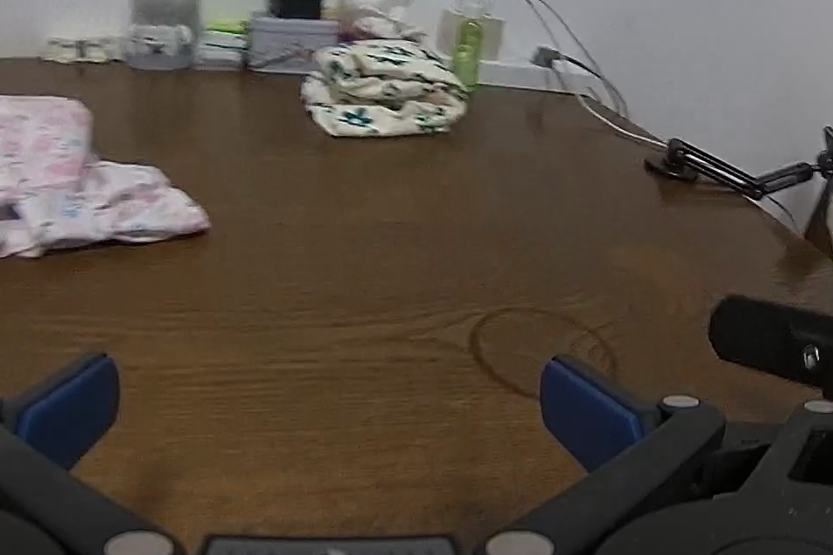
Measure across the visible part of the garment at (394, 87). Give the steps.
Real size ~ 15.6 cm
Endpoints: (301, 90), (462, 86)
Size in pixels = sqrt((462 - 301)**2 + (90 - 86)**2) = 161 px
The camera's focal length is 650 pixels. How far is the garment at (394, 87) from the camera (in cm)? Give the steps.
Distance from the camera = focal length * real size / size in pixels = 650 * 15.6 / 161 = 63.0 cm
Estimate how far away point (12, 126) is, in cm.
42.0
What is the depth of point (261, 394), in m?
0.265
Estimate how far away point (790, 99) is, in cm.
94.2
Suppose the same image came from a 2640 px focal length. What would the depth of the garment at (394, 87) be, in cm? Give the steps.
Distance from the camera = focal length * real size / size in pixels = 2640 * 15.6 / 161 = 255.8 cm
